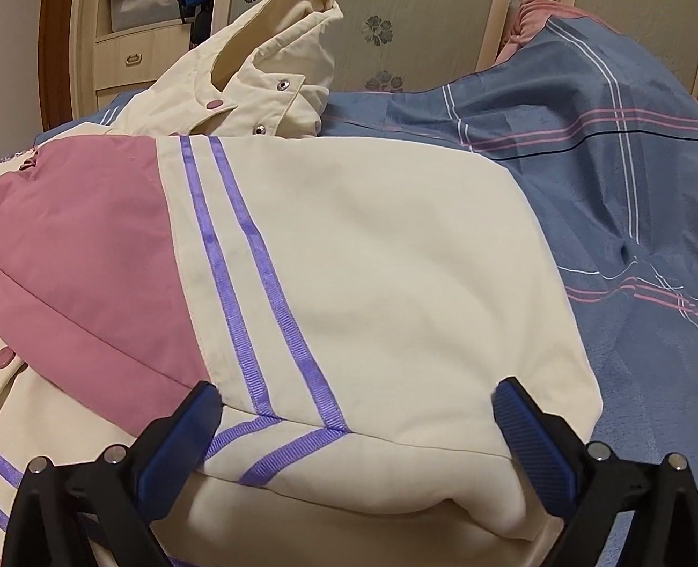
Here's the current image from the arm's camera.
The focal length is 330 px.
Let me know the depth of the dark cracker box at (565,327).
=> Can't see any dark cracker box
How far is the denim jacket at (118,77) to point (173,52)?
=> Not found
